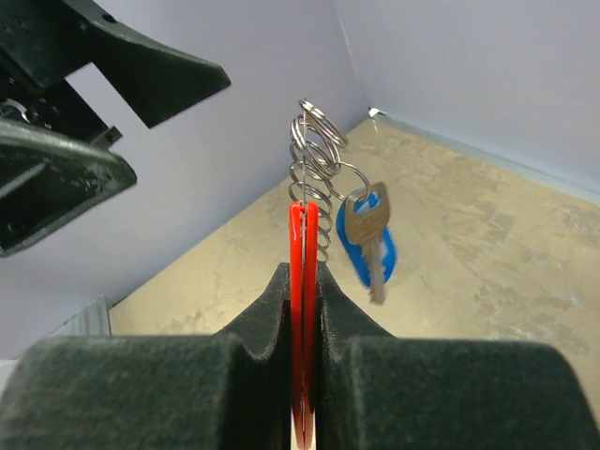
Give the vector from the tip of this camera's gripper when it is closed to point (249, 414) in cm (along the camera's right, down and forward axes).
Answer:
(-0.6, 0.6, -10.6)

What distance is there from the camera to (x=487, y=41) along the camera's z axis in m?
0.51

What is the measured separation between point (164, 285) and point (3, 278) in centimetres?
28.4

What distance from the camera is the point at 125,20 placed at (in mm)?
582

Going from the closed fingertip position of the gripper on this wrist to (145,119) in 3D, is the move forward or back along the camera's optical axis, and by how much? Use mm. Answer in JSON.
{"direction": "forward", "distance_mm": 92}

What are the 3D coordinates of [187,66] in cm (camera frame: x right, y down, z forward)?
(-6.8, -9.4, 21.0)

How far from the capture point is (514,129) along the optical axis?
56.5cm

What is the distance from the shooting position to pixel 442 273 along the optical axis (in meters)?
0.50

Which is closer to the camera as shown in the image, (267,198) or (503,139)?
(503,139)

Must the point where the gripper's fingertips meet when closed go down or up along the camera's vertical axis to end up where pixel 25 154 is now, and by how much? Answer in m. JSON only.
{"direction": "up", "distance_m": 0.045}

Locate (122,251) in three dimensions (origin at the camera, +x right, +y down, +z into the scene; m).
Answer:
(-0.379, 0.045, 0.754)

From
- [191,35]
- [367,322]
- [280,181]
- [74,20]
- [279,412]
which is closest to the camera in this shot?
[279,412]

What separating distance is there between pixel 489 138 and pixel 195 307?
0.59 meters

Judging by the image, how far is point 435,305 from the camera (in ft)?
1.56

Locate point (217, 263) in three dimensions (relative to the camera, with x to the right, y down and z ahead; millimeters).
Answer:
(-170, 66, 712)

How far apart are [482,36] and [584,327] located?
400 millimetres

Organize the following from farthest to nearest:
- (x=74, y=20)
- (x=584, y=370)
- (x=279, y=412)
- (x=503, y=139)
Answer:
1. (x=503, y=139)
2. (x=584, y=370)
3. (x=74, y=20)
4. (x=279, y=412)

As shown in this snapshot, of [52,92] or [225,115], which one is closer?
[52,92]

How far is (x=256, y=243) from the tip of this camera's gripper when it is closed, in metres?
0.56

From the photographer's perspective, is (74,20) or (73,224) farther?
(73,224)

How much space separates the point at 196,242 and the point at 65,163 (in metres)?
0.71

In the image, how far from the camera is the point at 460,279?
486mm

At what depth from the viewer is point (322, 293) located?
10.6 cm

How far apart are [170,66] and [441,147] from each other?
1.885 feet

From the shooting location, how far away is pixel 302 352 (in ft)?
0.32

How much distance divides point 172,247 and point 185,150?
217 mm

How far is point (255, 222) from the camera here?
752 mm
